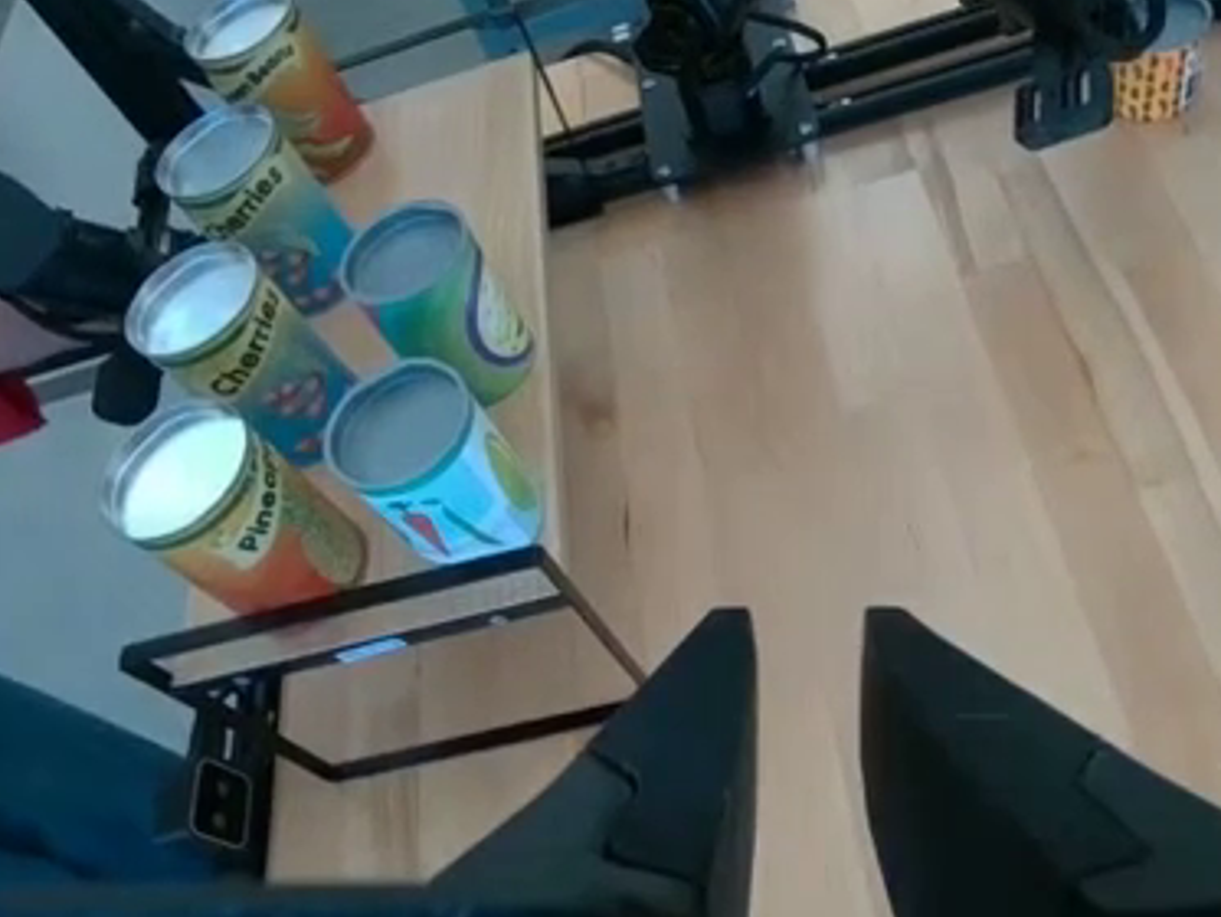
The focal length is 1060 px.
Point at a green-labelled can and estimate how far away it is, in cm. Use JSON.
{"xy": [414, 447], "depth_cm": 43.2}
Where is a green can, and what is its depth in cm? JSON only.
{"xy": [420, 286], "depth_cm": 47.2}
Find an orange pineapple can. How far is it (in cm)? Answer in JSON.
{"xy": [253, 44], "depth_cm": 59.3}
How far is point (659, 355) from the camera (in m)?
0.724
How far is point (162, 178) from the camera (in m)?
0.543
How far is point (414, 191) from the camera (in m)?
0.644
